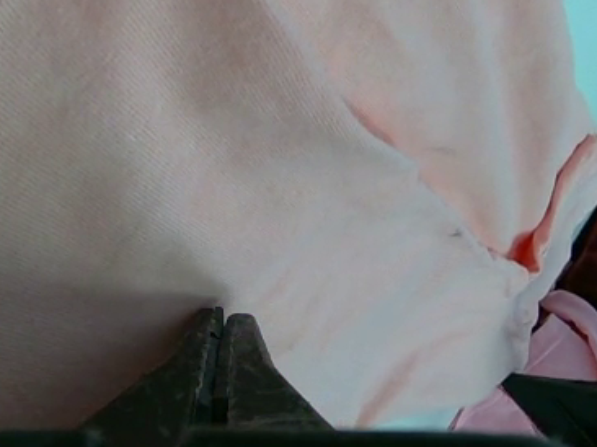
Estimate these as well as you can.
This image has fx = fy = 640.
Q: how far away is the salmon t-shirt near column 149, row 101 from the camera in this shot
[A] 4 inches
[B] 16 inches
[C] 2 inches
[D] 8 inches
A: A
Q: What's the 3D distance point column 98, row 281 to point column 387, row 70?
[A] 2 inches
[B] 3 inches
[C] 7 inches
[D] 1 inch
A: B
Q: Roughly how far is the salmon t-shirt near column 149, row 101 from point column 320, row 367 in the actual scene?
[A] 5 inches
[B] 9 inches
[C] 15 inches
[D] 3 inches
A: A
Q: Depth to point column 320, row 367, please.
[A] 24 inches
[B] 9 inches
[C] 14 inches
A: B
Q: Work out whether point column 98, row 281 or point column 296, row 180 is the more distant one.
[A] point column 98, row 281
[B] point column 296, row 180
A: B
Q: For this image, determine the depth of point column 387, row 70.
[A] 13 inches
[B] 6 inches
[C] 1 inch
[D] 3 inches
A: B
